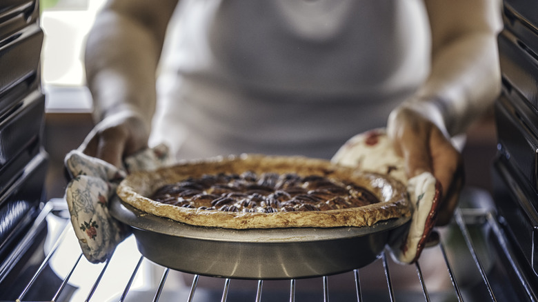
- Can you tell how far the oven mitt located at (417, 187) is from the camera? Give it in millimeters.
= 740
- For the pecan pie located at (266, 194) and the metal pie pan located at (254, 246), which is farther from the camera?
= pecan pie
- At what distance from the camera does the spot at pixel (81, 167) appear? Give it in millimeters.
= 723
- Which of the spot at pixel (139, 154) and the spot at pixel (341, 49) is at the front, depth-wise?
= spot at pixel (139, 154)
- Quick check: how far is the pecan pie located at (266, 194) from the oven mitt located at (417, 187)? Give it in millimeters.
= 139
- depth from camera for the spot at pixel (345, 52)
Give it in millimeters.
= 1075
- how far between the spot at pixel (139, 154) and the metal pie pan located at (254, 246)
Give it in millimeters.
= 247
